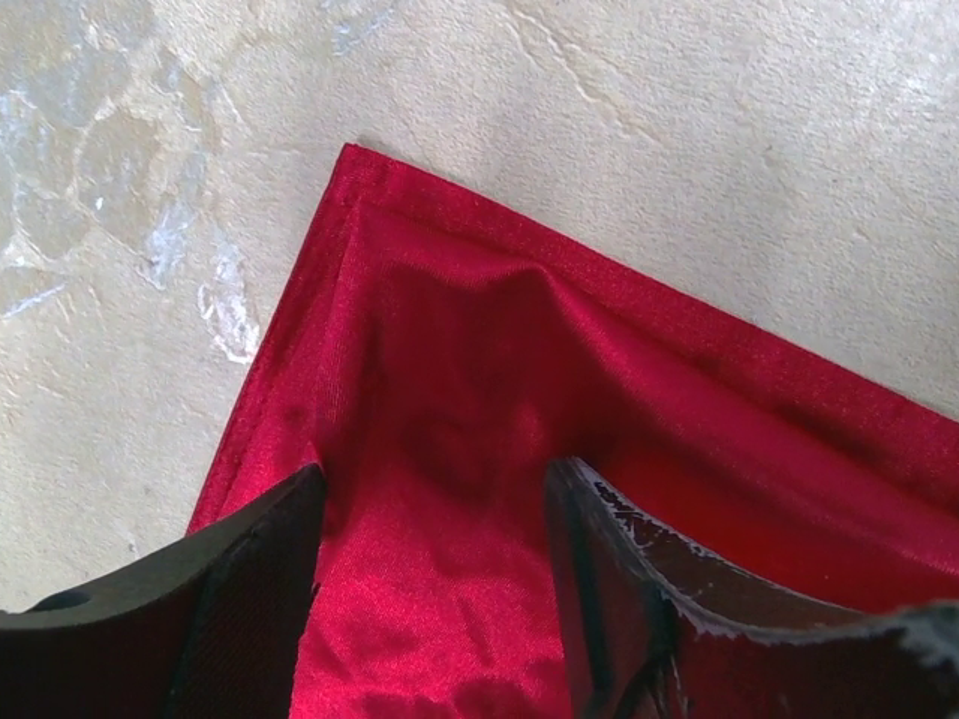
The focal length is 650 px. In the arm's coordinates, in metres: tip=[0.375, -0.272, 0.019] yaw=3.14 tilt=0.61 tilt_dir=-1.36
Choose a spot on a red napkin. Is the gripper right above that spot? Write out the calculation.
Red napkin: at (475, 352)
Where the gripper would land: (448, 467)
Error right in the picture ~ 0.006 m
Error up in the picture ~ 0.028 m
Picture right, in the arm's axes = (cos(yaw), sin(yaw)) = (cos(3.14), sin(3.14)) = (-1.000, 0.002)
Picture up, in the arm's axes = (-sin(yaw), cos(yaw)) = (-0.002, -1.000)
Move = error right * picture right + error up * picture up = 0.006 * (-1.000, 0.002) + 0.028 * (-0.002, -1.000) = (-0.006, -0.028) m
Goal = tip + move = (0.375, -0.272) + (-0.006, -0.028) = (0.369, -0.300) m
Distance to move = sqrt((-0.006)**2 + (-0.028)**2) = 0.029 m
Lined up (within 0.02 m)? 0.029 >= 0.02, so no
